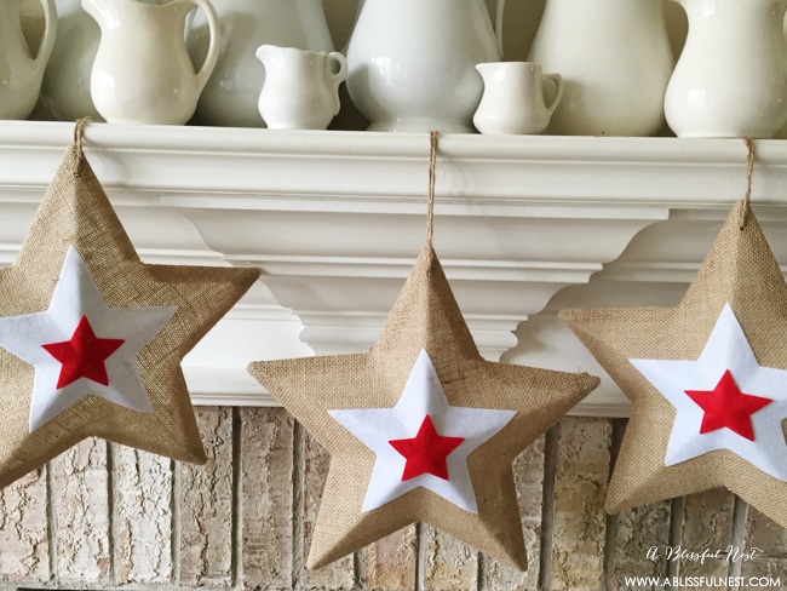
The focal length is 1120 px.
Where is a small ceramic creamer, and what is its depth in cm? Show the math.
Position in the image: (516, 98)
Opposite edges: (476, 110), (562, 84)
Size in pixels = √((562 − 476)² + (110 − 84)²) = 90 px
Physical size ≈ 7.8 cm
Depth = focal length × physical size ÷ size in pixels = 1120 × 7.8 ÷ 90 = 97.1 cm
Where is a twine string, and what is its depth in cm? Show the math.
Position in the image: (431, 187)
Opposite edges: (430, 246), (432, 131)
Size in pixels = √((432 − 430)² + (246 − 131)²) = 115 px
Physical size ≈ 9.7 cm
Depth = focal length × physical size ÷ size in pixels = 1120 × 9.7 ÷ 115 = 94.5 cm
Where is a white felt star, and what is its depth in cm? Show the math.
Position in the image: (408, 428)
Opposite edges: (367, 445), (515, 413)
Size in pixels = √((515 − 367)² + (445 − 413)²) = 151 px
Physical size ≈ 13.3 cm
Depth = focal length × physical size ÷ size in pixels = 1120 × 13.3 ÷ 151 = 98.6 cm
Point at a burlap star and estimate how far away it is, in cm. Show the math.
Position in the image: (441, 442)
Opposite edges: (315, 437), (596, 384)
Size in pixels = √((596 − 315)² + (437 − 384)²) = 286 px
Physical size ≈ 25.4 cm
Depth = focal length × physical size ÷ size in pixels = 1120 × 25.4 ÷ 286 = 99.5 cm
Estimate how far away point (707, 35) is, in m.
0.988
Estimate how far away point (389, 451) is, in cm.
99.0
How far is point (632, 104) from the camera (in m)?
1.015
